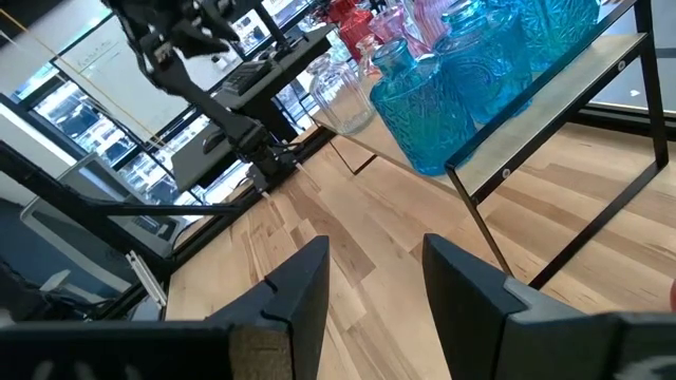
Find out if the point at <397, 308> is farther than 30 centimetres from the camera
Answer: yes
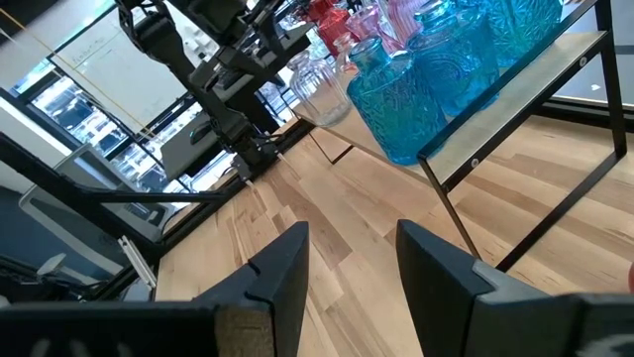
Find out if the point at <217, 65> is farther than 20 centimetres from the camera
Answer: yes
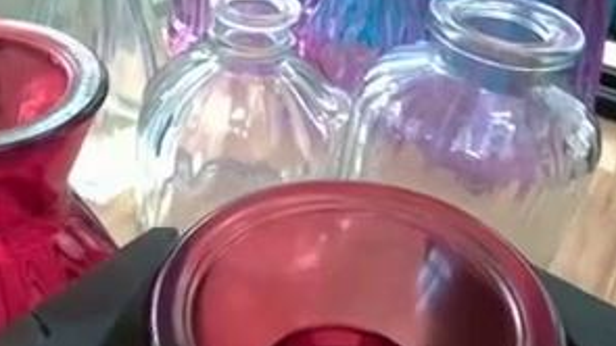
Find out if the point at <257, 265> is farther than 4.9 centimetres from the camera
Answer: yes
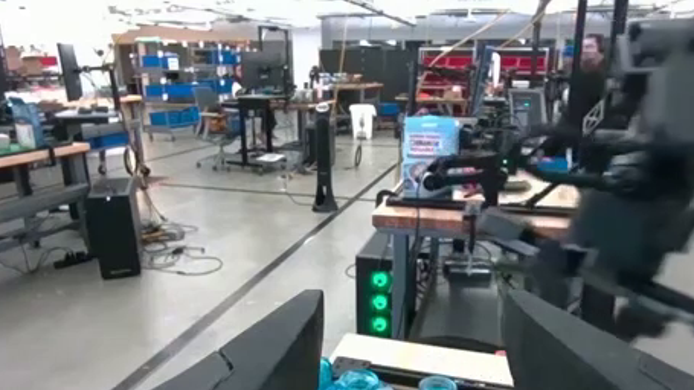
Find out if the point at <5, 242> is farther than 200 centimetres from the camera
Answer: yes
